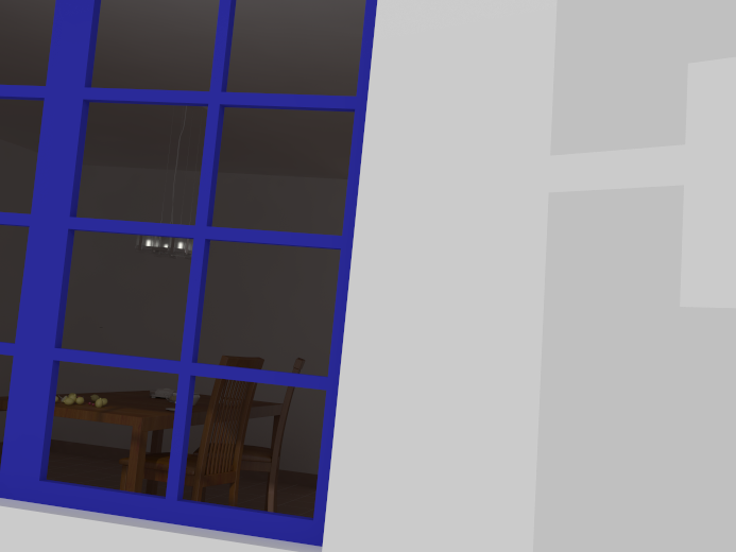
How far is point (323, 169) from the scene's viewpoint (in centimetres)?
738

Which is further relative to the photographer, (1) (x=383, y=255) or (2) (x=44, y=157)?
(2) (x=44, y=157)

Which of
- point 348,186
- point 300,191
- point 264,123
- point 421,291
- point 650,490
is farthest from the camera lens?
point 300,191

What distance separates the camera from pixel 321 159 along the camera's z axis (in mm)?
6999

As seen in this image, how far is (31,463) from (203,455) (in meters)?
2.32

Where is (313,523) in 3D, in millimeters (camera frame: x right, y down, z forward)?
(-126, 581, 2202)

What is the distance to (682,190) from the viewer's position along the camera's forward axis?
195 centimetres

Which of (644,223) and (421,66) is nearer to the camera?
(644,223)

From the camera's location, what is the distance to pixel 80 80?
8.20 feet

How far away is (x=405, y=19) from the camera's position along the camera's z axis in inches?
85.3

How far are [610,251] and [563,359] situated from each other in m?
0.25

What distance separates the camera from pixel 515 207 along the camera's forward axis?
2049 millimetres

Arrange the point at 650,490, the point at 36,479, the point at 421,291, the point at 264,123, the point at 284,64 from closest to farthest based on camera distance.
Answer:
the point at 650,490 → the point at 421,291 → the point at 36,479 → the point at 284,64 → the point at 264,123

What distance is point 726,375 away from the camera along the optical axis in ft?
6.19

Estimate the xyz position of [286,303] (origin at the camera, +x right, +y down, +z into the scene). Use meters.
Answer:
(-0.67, 0.22, 7.78)

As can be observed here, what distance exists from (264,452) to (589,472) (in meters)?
3.75

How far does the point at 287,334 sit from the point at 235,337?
0.46m

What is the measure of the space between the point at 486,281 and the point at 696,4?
0.74 m

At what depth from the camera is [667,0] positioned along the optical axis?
2.00 m

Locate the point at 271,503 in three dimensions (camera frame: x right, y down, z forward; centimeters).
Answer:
(-55, 131, 542)

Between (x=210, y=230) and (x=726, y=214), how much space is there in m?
1.21

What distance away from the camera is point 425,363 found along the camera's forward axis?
2075 mm

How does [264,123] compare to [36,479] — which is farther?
[264,123]
